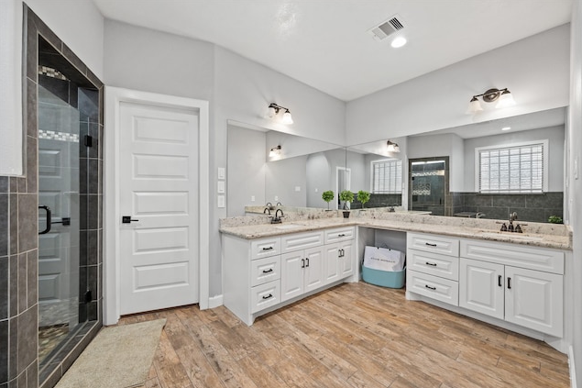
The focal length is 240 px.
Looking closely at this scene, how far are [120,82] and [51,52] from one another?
68cm

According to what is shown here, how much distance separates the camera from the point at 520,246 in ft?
6.80

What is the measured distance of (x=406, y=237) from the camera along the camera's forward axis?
310 cm

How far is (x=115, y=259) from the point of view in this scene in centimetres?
225

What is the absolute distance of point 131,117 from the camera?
2.38 m

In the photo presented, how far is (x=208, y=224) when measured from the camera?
101 inches

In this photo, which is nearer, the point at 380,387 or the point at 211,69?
the point at 380,387

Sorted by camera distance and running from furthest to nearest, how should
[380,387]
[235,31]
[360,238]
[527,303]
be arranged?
[360,238], [235,31], [527,303], [380,387]

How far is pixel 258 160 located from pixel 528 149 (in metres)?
2.93

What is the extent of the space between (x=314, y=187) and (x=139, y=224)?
234cm

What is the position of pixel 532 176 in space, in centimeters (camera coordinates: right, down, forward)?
(248, -18, 242)

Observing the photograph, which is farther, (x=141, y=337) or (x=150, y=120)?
(x=150, y=120)

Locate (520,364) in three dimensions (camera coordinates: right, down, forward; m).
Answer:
(1.69, 1.26, 1.74)

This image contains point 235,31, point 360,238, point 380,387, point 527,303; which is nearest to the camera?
point 380,387

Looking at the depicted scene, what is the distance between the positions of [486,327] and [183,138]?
3568mm

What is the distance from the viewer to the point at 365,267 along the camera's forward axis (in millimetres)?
3365

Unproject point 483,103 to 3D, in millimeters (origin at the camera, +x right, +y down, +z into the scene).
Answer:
(2230, -1051, 2729)

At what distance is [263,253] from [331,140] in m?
2.43

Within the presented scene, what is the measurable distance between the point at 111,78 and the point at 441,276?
3895mm

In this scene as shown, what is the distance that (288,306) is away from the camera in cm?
264

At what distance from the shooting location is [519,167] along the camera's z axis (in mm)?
2502

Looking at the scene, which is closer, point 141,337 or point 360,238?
point 141,337

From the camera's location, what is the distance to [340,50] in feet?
9.17
